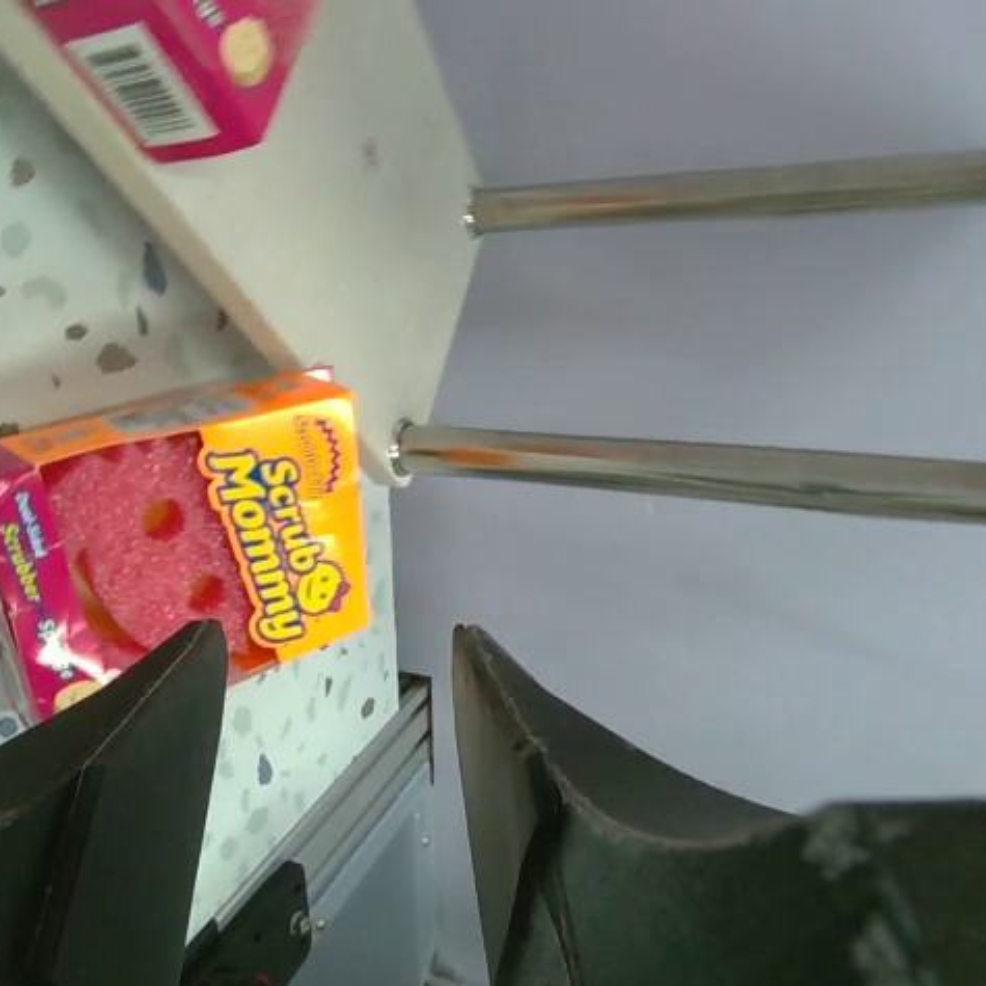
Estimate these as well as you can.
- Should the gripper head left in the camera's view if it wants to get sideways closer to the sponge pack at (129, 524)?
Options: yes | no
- yes
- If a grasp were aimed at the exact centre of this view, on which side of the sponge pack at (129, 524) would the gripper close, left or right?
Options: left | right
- right
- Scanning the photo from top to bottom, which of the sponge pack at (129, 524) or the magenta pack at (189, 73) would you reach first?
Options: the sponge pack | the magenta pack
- the magenta pack
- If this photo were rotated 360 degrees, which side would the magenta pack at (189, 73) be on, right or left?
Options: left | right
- left
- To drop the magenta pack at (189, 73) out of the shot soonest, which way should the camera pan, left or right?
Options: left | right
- right
